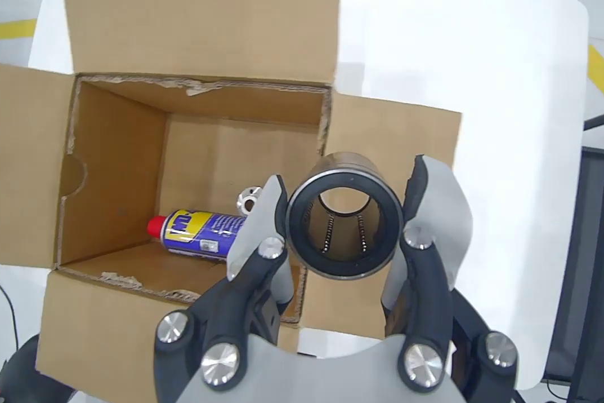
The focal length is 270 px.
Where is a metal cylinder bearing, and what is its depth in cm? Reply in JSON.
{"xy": [345, 222], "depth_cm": 14.0}
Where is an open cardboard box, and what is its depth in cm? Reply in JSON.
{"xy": [199, 9], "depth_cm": 24.5}
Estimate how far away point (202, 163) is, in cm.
43.5
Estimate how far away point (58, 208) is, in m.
0.295
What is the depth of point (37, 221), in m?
0.288
